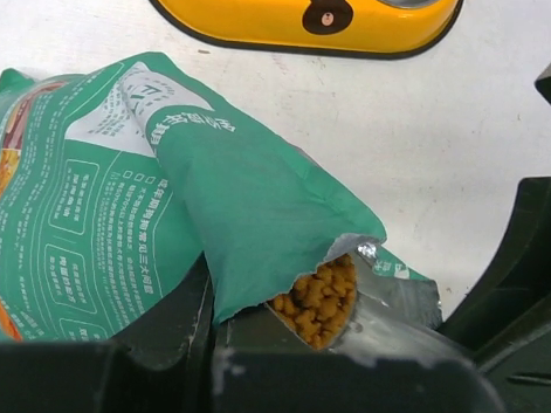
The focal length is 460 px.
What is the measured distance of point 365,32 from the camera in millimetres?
491

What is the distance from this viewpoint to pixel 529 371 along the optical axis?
174 mm

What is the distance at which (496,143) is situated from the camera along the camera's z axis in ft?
1.83

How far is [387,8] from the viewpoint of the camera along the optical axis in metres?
0.48

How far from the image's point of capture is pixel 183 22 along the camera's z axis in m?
0.46

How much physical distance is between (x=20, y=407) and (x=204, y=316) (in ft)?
0.20

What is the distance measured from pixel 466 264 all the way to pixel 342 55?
10.82 inches

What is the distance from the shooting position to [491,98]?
56.0 cm

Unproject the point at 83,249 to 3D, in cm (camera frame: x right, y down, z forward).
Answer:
(-7.0, 1.6, 16.2)

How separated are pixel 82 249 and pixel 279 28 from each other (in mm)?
376

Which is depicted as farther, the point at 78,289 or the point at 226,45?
the point at 226,45

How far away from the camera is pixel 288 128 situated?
49.2 centimetres

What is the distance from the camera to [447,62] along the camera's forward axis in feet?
1.79

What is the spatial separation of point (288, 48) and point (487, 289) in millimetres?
363

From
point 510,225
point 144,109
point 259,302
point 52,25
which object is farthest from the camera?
point 52,25

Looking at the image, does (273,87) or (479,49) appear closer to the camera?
(273,87)

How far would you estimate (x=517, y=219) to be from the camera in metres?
0.22

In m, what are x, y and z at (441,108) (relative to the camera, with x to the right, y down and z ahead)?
(0.189, -0.112, 0.542)

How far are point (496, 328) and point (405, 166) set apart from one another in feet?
1.11

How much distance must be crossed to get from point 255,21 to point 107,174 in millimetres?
350

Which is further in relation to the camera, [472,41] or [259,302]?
[472,41]

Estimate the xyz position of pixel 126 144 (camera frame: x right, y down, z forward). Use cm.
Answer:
(-5.4, -2.2, 16.2)

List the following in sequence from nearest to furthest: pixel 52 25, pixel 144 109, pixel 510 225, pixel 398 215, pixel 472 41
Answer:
1. pixel 144 109
2. pixel 510 225
3. pixel 52 25
4. pixel 398 215
5. pixel 472 41
